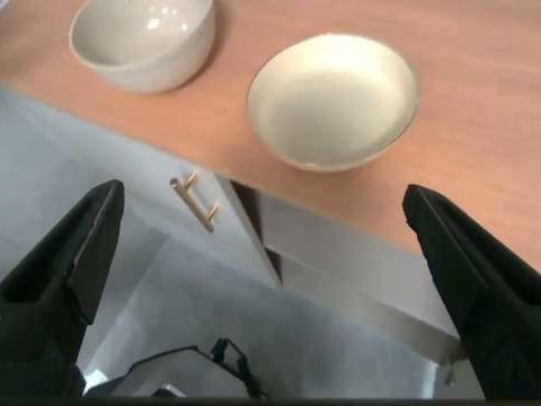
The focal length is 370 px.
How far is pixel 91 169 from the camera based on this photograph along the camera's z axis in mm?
797

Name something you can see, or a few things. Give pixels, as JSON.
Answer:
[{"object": "shallower bowl", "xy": [334, 100]}, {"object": "deeper bowl", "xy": [142, 41]}]

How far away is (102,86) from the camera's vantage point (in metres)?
0.43

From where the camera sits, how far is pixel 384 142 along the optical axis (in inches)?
12.21

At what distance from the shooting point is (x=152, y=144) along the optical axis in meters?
0.39

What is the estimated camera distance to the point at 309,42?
14.20 inches

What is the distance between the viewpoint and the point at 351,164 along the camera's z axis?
29.9 centimetres

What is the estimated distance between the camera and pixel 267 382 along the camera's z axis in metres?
0.95
